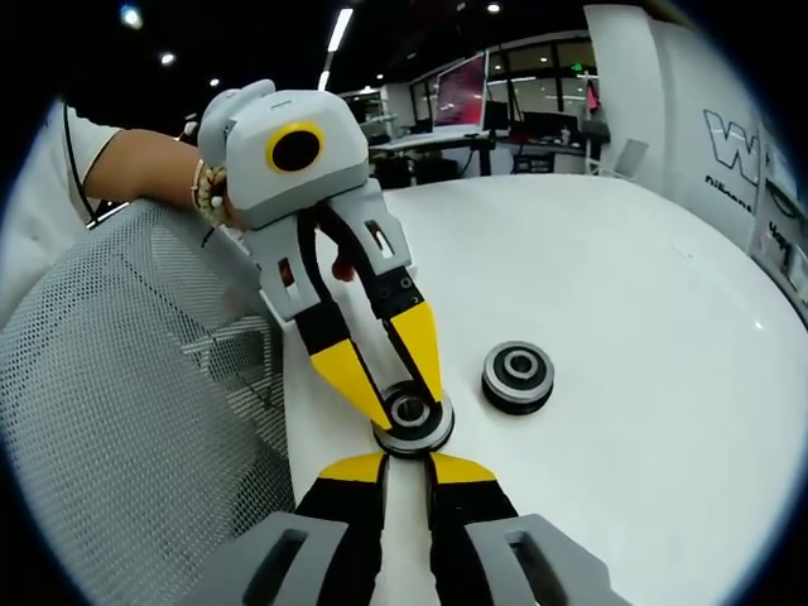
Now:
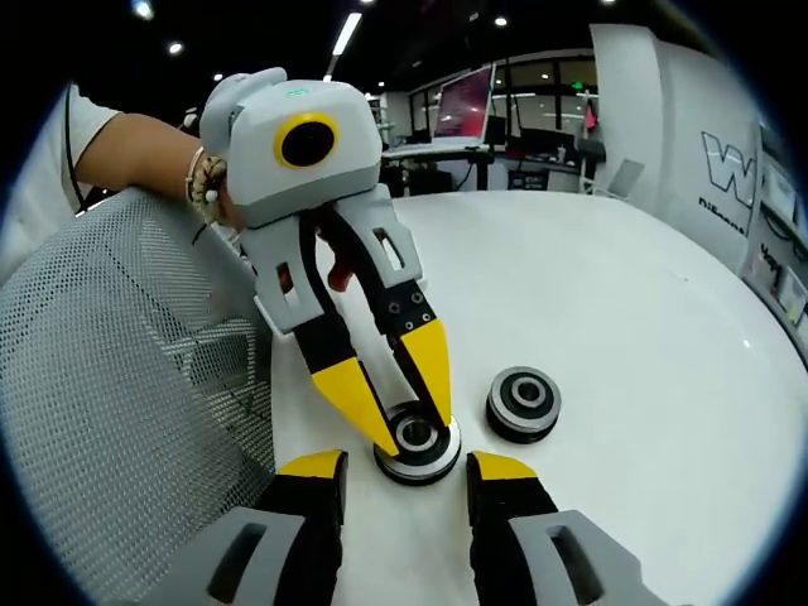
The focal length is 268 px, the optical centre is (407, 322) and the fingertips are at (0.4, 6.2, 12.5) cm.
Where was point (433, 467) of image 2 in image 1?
[427, 442]
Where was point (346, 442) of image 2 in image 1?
[348, 419]
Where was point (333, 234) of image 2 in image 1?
[333, 228]
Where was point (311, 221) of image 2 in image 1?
[308, 219]
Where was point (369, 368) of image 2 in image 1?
[366, 350]
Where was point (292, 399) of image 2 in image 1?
[300, 382]
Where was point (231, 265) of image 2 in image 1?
[242, 264]
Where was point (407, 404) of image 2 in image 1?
[403, 383]
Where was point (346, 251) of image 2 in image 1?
[345, 244]
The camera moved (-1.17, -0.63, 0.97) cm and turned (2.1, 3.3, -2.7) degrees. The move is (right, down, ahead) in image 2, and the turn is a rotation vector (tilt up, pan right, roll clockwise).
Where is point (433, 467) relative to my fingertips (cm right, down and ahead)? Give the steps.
In image 1: (427, 442)
Lens distortion: too large to triangulate
Depth by eye ~ 10.6 cm
Right of the camera ~ 1.2 cm
Down from the camera ~ 6.5 cm
Offset = (right, down, depth) - fingertips = (1.2, 6.5, 10.6) - (0.4, 6.2, 12.5) = (0.8, 0.3, -1.9) cm
Would closing now pinch that exact spot? yes
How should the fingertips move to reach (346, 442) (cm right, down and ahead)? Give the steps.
In image 1: (348, 419)
Lens distortion: too large to triangulate
Depth by eye ~ 13.5 cm
Right of the camera ~ -3.4 cm
Down from the camera ~ 6.7 cm
Offset = (right, down, depth) - fingertips = (-3.4, 6.7, 13.5) - (0.4, 6.2, 12.5) = (-3.8, 0.5, 1.0) cm
Would closing now pinch that exact spot? maybe
